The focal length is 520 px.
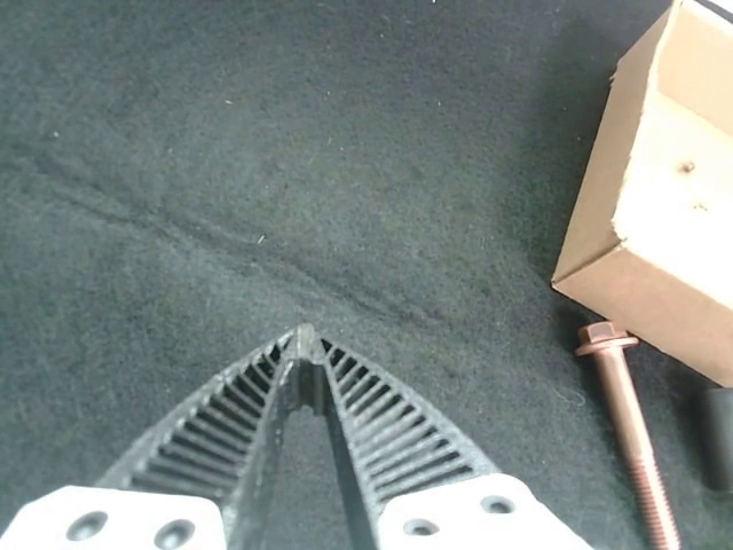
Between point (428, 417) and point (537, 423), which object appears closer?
point (428, 417)

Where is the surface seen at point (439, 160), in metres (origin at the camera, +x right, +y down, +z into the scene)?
(0.033, -0.042, 0.204)

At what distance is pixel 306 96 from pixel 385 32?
5.6 centimetres

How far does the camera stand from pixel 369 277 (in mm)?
172

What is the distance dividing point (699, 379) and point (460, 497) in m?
0.156

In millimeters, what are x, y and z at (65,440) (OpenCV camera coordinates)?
(-72, 43, 129)

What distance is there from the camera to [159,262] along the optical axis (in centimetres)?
15.5

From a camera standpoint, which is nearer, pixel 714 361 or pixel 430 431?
pixel 430 431

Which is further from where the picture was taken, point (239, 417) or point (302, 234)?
point (302, 234)

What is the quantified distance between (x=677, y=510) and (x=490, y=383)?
7.2 cm

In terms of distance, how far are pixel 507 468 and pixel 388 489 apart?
8.5 centimetres

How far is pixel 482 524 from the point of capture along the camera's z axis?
76 mm

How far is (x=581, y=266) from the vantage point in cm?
17.7

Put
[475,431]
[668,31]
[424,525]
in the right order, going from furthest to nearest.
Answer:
1. [668,31]
2. [475,431]
3. [424,525]

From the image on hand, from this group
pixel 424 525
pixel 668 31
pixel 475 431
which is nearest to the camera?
pixel 424 525

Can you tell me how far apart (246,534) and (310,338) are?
0.154ft

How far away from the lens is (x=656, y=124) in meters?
0.245

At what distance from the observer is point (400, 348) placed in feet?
0.536

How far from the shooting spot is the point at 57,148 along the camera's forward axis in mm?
163

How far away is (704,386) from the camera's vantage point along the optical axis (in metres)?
0.191

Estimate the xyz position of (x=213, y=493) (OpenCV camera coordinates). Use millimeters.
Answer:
(-22, 35, 82)

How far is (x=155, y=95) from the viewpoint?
0.180 metres

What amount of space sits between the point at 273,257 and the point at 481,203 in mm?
85
